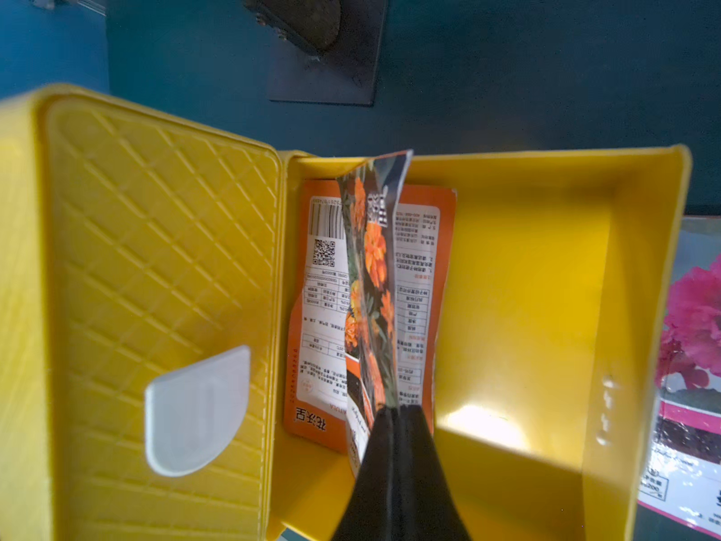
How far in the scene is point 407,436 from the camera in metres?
0.08

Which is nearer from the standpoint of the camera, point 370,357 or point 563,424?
point 370,357

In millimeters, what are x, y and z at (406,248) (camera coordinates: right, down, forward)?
(28, -13, 177)

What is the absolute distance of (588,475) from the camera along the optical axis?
14.8cm

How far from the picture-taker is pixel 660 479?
17.9cm

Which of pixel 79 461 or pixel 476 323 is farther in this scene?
pixel 476 323

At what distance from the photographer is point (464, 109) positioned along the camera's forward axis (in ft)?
0.76

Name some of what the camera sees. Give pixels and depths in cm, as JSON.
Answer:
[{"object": "open drawer", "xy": [516, 304], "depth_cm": 17.2}, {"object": "orange-flower seed bag", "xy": [371, 281], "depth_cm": 10.7}]

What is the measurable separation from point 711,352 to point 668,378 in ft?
0.08

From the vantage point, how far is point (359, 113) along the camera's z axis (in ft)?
0.94

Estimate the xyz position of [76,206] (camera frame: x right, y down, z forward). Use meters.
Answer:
(-0.075, -0.016, 0.087)

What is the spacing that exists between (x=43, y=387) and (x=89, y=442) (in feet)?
0.07

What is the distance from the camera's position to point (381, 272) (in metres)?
0.10

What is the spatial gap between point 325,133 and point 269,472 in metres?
0.27

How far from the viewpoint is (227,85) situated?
391 mm

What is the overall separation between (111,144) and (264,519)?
163 mm

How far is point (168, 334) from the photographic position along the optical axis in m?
0.11

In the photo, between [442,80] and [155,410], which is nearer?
[155,410]
